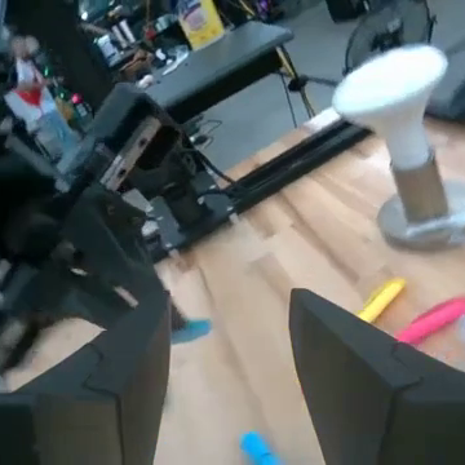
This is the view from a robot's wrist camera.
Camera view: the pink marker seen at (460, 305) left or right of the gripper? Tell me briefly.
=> Looks like right.
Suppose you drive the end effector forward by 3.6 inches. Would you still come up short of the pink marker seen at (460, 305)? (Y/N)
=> Y.
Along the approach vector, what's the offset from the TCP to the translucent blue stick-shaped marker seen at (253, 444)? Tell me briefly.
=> The translucent blue stick-shaped marker seen at (253, 444): 5.9 inches.
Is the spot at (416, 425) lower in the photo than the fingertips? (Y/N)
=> Y.
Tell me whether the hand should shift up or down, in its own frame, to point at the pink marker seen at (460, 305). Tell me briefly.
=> It's down in the gripper's frame.
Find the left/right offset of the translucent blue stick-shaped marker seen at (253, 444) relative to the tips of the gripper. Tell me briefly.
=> From here, 1.4 inches right.
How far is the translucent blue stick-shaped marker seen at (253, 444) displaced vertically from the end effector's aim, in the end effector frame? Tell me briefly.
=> Moving 8.2 inches down aligns it.
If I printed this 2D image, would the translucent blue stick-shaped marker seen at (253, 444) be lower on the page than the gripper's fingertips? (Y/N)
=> Y.
